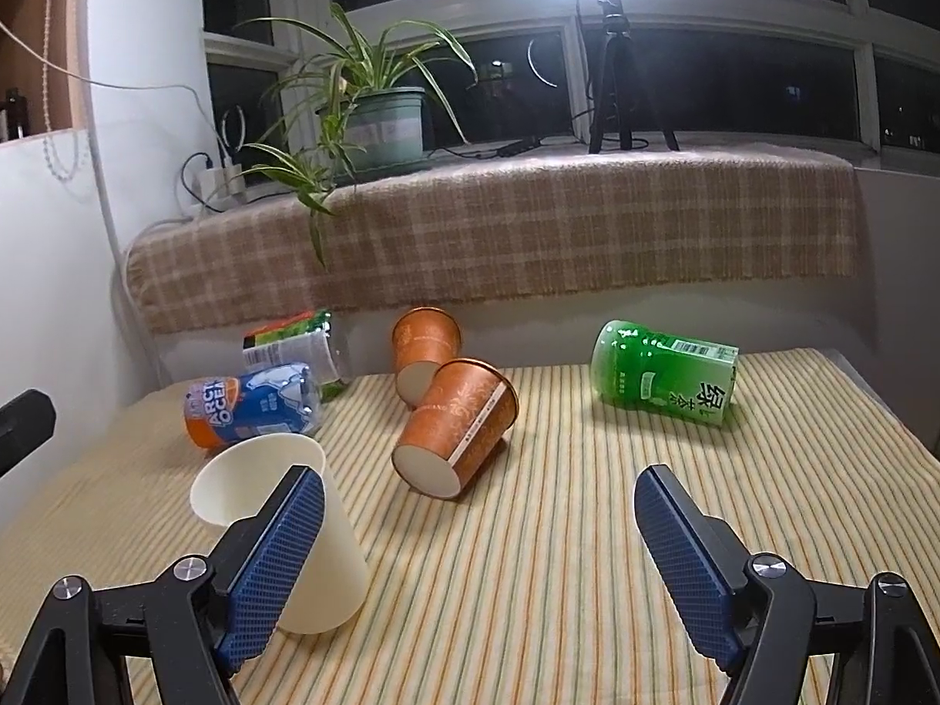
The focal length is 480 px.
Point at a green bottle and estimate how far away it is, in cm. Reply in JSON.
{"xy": [640, 368], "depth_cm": 35.6}
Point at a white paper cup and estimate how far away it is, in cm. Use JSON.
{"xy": [233, 486], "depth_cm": 22.4}
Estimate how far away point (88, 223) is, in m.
0.476
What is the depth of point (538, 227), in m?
0.454
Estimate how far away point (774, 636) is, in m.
0.051
